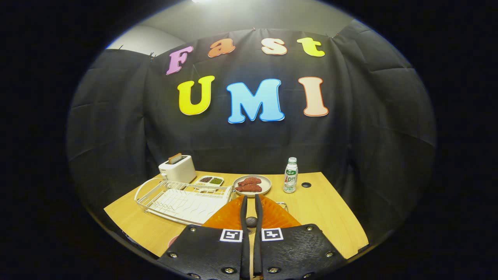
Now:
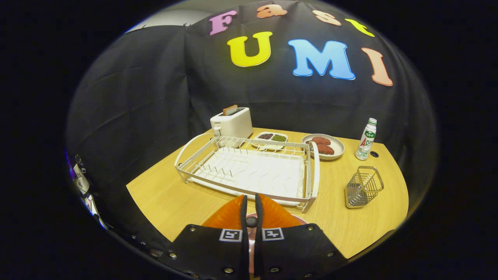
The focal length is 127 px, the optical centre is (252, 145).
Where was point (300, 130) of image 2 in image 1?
[238, 171]
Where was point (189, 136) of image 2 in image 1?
[146, 175]
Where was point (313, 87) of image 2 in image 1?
[246, 132]
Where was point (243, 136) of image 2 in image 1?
[185, 180]
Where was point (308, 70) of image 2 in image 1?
[241, 117]
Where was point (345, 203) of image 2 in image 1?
hidden
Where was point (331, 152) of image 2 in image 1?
[259, 190]
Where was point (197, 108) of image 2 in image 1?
[152, 150]
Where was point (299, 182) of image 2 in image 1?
hidden
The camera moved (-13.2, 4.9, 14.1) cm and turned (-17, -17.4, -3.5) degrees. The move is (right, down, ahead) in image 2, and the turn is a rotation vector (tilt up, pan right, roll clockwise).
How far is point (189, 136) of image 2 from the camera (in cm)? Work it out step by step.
Same point in image 1: (146, 175)
Lens distortion: too large to triangulate
Depth by eye ~ 95.8 cm
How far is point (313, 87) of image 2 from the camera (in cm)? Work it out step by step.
Same point in image 1: (246, 132)
Lens distortion: too large to triangulate
Depth by eye ~ 57.0 cm
